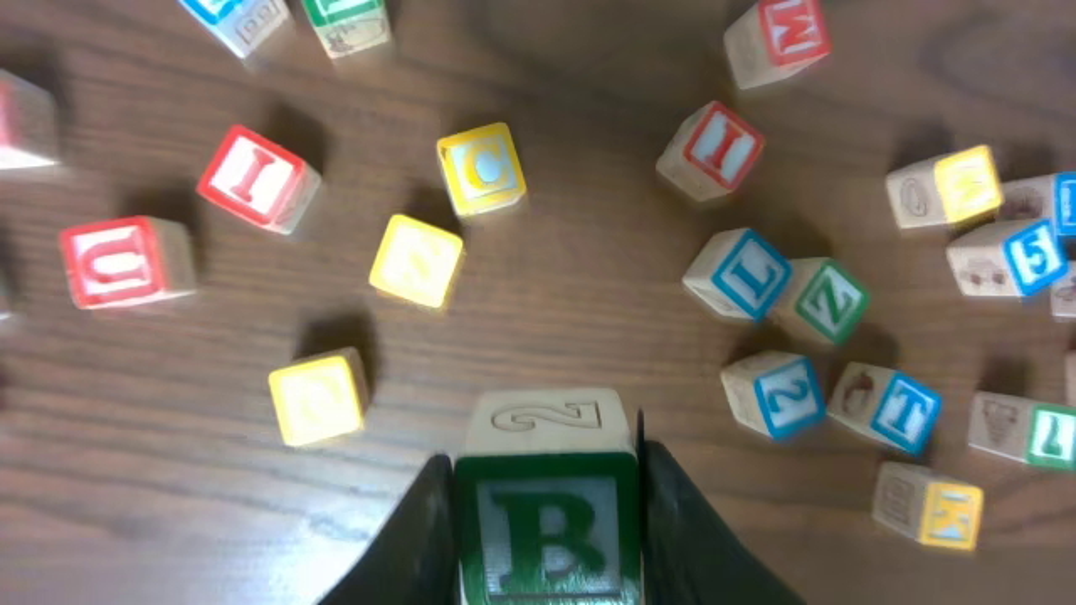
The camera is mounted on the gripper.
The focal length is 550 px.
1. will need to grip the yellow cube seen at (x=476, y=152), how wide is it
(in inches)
1.2 inches
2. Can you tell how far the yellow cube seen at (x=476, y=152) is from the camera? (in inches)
8.6 inches
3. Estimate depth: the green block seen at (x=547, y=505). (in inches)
3.4 inches
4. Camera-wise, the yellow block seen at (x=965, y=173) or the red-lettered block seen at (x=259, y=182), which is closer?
the red-lettered block
